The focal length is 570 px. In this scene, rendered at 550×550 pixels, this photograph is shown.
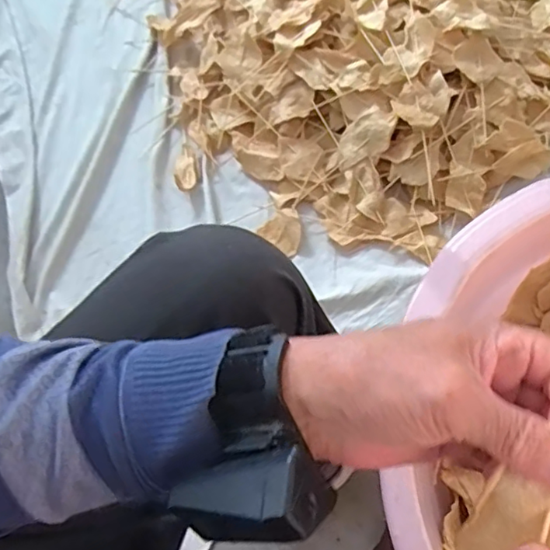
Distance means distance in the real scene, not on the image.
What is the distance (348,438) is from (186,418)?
0.071 meters

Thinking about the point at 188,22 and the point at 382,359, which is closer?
the point at 382,359

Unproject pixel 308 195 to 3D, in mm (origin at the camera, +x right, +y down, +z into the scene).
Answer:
(63, -119, 940)

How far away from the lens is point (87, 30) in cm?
125.5

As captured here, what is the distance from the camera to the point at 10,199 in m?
1.084

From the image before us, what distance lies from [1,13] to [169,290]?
3.742 ft

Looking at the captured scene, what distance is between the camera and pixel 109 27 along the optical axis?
4.141ft

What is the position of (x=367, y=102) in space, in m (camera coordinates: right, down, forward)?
(0.152, -0.260, 0.915)

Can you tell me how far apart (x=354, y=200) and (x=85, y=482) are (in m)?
0.699

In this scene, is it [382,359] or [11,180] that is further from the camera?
[11,180]

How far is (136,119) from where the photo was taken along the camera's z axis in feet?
3.578

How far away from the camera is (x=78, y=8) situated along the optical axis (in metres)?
1.303

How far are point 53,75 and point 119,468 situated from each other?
3.493ft

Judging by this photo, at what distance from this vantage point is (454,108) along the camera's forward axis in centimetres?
87.3

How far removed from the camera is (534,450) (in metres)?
0.205

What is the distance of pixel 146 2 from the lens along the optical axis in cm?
126.3

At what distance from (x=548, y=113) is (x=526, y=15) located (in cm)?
21.7

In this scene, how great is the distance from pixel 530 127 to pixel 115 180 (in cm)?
68.2

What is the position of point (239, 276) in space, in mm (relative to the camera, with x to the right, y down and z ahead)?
(-17, 4, 359)

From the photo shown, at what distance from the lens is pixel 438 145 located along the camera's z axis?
86.7 cm
